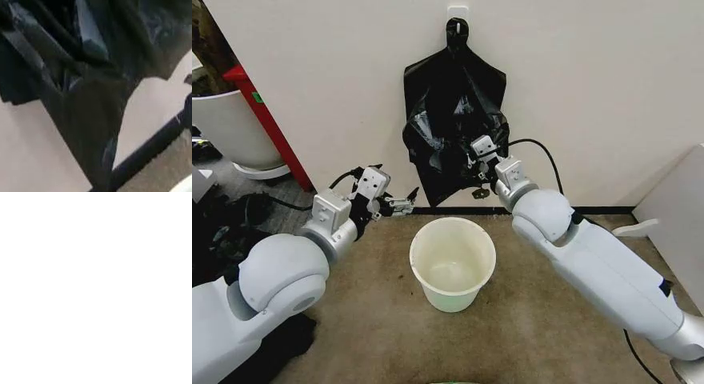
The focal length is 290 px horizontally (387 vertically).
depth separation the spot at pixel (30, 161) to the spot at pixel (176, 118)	8.3 in
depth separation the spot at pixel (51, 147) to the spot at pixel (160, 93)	5.1 in
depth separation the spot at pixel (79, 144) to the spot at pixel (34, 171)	5.8 in
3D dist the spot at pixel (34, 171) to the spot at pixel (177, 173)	13.8 in
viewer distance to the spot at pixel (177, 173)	28.0 in
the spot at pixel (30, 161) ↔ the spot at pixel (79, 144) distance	6.7 in
